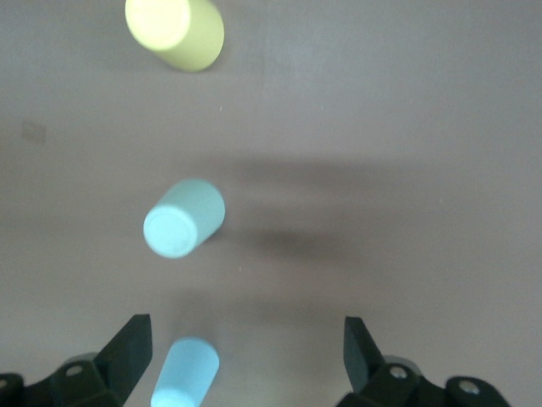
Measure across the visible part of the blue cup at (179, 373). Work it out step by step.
Physical size ≈ 6.7 cm
Edge pixels: (163, 367), (210, 386)
Size in the image = sqrt((210 - 163)^2 + (386 - 367)^2) = 51 px
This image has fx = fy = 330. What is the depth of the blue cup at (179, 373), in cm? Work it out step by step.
Distance from the camera = focal length * physical size / size in the image = 330 * 6.7 / 51 = 43.4 cm
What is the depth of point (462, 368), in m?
0.438
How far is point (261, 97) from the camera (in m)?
0.361
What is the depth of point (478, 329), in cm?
41.9
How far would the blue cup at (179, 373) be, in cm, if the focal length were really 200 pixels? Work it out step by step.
Distance from the camera = focal length * physical size / size in the image = 200 * 6.7 / 51 = 26.3 cm
